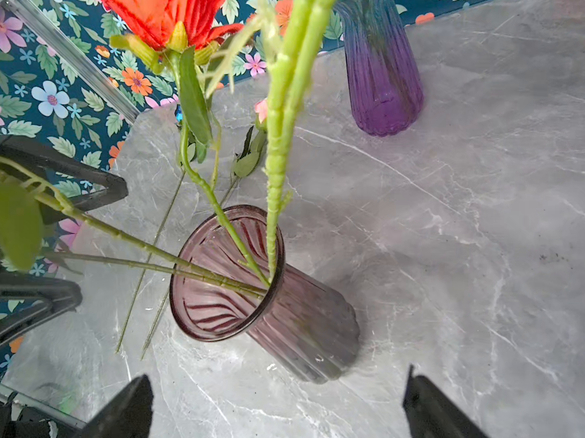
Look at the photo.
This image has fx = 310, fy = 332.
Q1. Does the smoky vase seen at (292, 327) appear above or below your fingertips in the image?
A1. Above

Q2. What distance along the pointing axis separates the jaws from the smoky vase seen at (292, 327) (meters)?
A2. About 0.123 m

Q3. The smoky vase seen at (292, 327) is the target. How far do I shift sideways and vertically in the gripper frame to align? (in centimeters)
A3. Right: 1.5 cm and down: 10.1 cm

